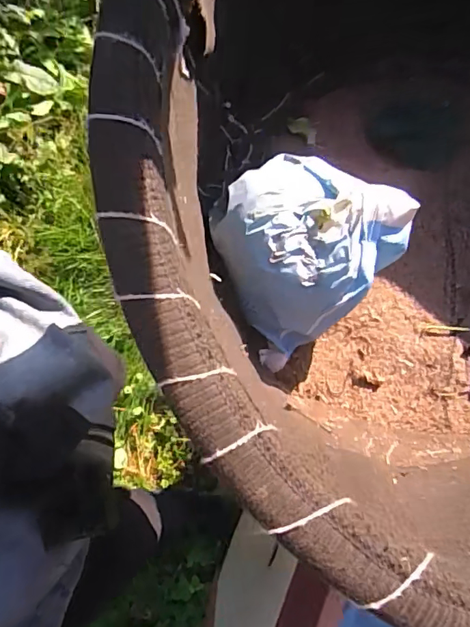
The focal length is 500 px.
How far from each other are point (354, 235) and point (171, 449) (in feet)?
3.443

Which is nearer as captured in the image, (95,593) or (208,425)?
(208,425)

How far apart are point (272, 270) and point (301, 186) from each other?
0.047 meters

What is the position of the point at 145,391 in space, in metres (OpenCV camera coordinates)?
(-0.217, 0.189, 1.212)

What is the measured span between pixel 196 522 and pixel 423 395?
0.922m

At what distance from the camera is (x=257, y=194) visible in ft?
0.887

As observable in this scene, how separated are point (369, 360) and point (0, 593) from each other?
0.260 m

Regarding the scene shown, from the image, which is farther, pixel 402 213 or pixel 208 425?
pixel 402 213

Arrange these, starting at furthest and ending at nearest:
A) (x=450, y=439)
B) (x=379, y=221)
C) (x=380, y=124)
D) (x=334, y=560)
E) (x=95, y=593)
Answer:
(x=95, y=593)
(x=380, y=124)
(x=450, y=439)
(x=379, y=221)
(x=334, y=560)

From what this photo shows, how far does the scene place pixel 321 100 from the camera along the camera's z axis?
14.82 inches

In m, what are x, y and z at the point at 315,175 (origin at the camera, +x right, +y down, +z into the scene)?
(0.044, -0.074, 0.269)

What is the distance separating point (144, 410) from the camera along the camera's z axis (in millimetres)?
1203

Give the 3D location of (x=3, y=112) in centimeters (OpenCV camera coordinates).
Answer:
(-57.6, -49.9, 124.3)

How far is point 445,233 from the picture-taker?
0.359 metres

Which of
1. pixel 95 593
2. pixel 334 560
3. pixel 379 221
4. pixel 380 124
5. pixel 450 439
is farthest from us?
pixel 95 593

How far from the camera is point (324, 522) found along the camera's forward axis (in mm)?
139

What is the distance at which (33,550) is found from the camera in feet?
0.953

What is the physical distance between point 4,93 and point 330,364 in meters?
1.292

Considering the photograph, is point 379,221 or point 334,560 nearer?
point 334,560

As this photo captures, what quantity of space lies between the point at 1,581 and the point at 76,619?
0.966m

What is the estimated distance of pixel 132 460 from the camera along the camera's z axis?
3.977ft

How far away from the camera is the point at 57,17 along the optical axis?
4.439 ft

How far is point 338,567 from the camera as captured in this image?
13.7cm
